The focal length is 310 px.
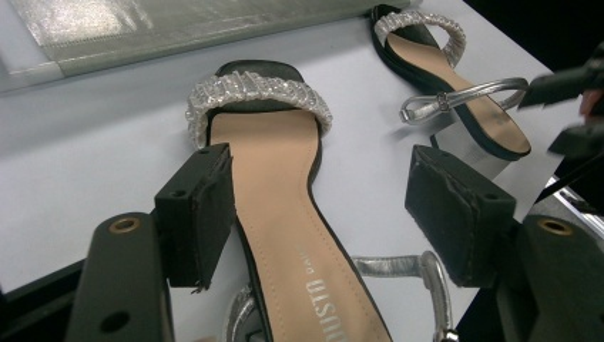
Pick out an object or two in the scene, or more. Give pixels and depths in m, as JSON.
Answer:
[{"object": "tan insole", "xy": [285, 214], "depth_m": 0.159}]

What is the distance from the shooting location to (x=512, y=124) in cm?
25.4

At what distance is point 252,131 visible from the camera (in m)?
0.201

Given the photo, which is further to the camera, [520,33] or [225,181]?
[520,33]

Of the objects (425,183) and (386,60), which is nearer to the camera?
(425,183)

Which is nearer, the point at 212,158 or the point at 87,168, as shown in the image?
the point at 212,158

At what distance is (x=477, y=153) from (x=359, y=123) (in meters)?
0.098

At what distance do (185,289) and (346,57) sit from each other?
262 mm

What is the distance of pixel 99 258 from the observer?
62mm

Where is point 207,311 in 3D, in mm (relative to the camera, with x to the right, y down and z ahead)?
(-48, 72, 157)

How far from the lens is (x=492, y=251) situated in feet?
0.243

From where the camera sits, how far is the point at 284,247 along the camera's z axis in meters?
0.144

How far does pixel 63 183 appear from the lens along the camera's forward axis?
16.6 cm

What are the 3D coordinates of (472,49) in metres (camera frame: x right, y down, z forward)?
(0.242, -0.171, 0.432)

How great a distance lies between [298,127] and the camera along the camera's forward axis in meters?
0.212

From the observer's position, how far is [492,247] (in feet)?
0.242

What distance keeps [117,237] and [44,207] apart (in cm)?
12.7

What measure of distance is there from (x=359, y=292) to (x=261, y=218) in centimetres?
5.8
